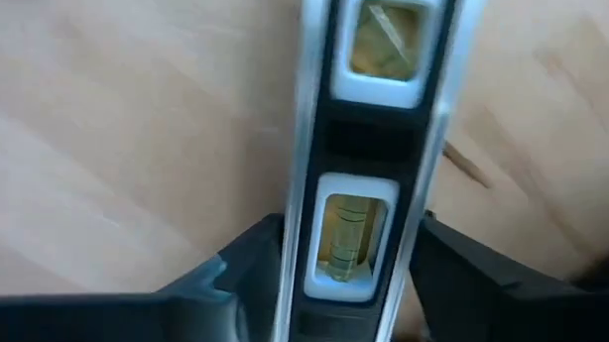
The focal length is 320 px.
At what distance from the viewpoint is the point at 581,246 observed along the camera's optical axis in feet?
0.35

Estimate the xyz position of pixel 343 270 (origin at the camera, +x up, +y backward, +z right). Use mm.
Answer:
(-29, -95, 12)

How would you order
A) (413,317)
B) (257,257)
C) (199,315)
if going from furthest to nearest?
(413,317), (257,257), (199,315)

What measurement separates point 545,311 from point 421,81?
0.167 ft

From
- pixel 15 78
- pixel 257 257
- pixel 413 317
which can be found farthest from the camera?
pixel 413 317

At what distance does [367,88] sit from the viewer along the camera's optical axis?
0.246ft

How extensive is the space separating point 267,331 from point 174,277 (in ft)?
0.16

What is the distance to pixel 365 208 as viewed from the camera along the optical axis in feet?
0.29

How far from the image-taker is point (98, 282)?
0.390ft

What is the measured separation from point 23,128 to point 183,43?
0.189 feet

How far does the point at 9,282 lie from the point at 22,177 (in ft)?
0.15

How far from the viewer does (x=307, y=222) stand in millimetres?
88

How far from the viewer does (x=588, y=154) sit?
3.74 inches

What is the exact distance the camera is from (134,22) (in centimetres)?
8.7

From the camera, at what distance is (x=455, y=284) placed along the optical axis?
72 mm

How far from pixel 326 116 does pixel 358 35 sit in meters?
0.02

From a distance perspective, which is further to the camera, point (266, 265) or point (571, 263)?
point (571, 263)

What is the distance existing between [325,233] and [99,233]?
79mm

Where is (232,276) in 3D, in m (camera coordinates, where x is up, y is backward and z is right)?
(-0.021, -0.065, -0.014)

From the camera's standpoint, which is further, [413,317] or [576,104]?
[413,317]

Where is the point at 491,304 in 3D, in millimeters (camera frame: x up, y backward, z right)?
(-25, -59, 36)

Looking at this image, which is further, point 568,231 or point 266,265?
point 568,231

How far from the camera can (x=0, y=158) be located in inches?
4.05
